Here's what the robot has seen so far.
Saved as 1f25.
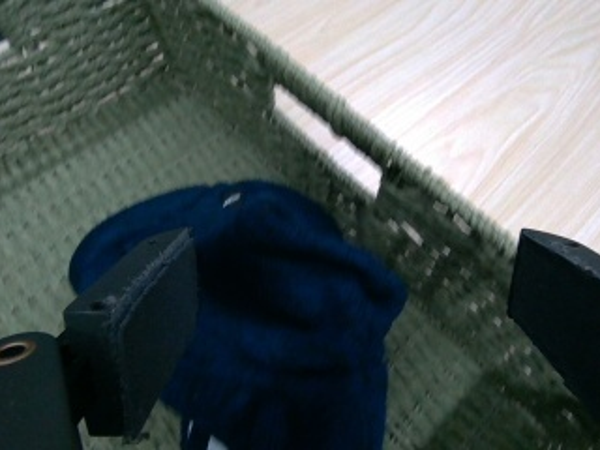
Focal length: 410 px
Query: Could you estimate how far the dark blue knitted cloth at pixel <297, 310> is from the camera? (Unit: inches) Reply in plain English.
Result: The camera is 6.1 inches from the dark blue knitted cloth at pixel <297, 310>.
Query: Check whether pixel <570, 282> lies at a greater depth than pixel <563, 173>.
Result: No.
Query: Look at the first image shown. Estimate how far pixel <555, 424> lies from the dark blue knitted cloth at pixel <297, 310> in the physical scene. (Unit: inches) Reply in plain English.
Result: About 6.1 inches, straight-line.
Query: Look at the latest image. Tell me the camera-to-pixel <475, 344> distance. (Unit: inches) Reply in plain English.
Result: Depth: 8.6 inches.
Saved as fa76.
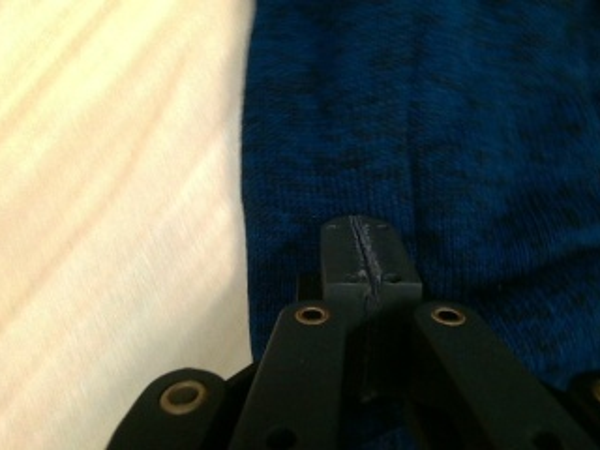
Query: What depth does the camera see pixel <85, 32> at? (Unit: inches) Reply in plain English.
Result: Estimated at 5.0 inches.
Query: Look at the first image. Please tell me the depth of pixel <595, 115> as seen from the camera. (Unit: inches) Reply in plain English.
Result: Roughly 12.8 inches.
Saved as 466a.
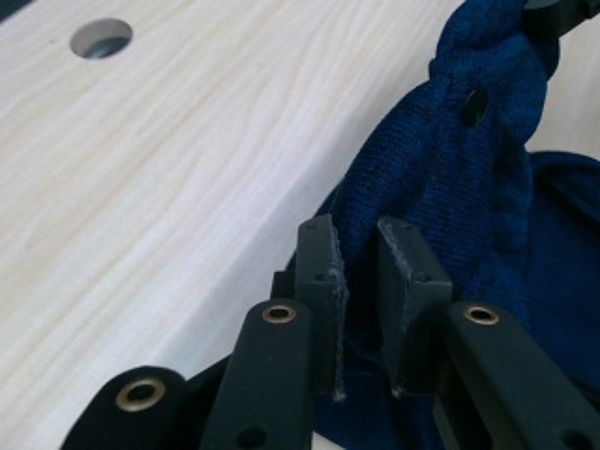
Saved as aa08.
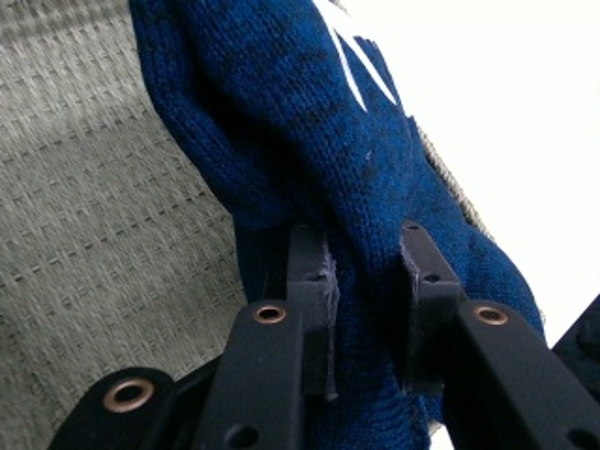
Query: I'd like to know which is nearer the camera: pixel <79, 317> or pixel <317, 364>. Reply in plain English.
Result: Should be pixel <317, 364>.
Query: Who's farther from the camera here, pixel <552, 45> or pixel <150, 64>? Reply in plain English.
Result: pixel <552, 45>
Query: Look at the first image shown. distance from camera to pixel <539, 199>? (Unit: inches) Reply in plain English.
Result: Roughly 11.4 inches.
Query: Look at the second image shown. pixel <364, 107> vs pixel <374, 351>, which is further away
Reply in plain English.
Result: Pixel <364, 107>, it's more distant.
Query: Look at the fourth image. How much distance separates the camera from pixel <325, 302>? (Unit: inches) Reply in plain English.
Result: The depth is 3.1 inches.
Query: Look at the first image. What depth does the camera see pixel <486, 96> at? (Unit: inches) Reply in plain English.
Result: About 13.2 inches.
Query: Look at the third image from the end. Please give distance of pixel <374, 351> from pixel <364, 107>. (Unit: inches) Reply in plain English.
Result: They're about 2.3 inches apart.
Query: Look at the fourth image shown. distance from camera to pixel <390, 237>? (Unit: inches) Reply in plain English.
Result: Its depth is about 3.5 inches.
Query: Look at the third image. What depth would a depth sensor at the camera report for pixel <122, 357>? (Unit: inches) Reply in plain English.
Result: Maybe 8.7 inches.
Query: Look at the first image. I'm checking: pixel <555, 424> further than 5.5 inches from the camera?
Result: Yes.
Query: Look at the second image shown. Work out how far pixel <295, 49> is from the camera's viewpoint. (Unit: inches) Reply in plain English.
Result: Approximately 4.3 inches.
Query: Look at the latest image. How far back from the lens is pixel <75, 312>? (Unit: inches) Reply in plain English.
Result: About 10.4 inches.
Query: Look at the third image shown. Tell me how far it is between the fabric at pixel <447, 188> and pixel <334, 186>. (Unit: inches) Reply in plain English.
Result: They're about 6.0 inches apart.
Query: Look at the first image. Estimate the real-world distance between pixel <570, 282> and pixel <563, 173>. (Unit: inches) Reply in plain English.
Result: Somewhere around 10.7 inches.
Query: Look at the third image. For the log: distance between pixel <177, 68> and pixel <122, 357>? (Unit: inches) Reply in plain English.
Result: ~8.5 inches
